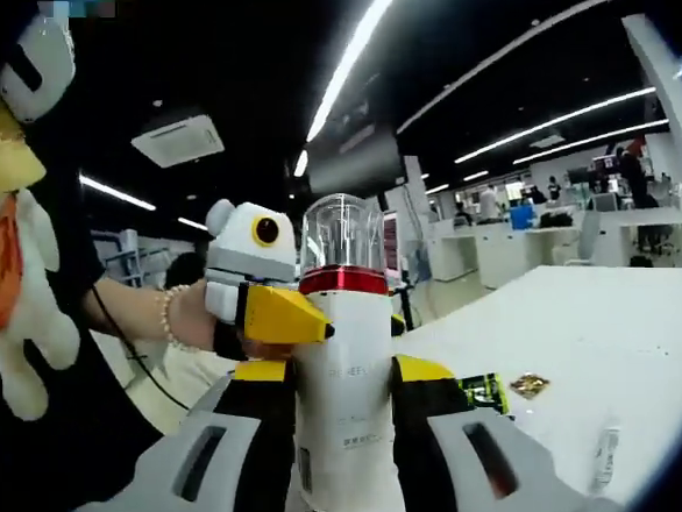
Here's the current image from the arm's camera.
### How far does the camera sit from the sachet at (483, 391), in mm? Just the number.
341

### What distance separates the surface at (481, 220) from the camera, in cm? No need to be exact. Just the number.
442

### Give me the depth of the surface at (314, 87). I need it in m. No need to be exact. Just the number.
2.26

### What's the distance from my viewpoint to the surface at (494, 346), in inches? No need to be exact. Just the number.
19

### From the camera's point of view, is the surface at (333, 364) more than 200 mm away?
no

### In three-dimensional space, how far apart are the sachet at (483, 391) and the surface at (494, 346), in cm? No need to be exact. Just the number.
18

